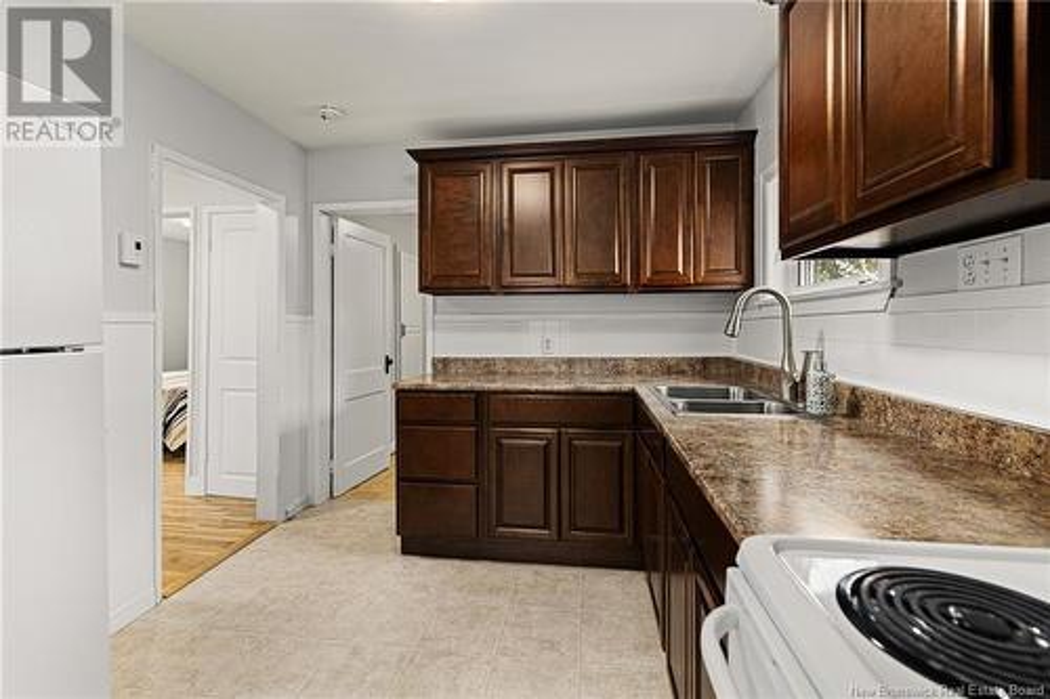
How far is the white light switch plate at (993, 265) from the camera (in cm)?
128.1
